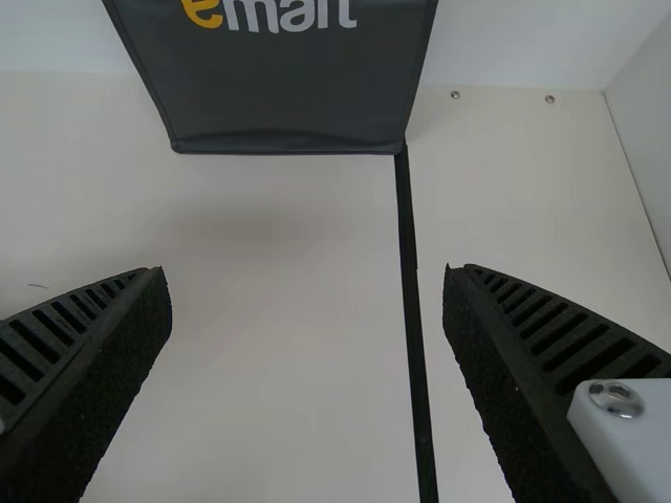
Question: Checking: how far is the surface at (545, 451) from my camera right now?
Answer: The camera is 6.3 cm from the surface at (545, 451).

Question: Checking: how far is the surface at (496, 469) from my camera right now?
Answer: The camera is 38.6 cm from the surface at (496, 469).

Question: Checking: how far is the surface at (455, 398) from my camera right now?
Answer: The camera is 41.2 cm from the surface at (455, 398).

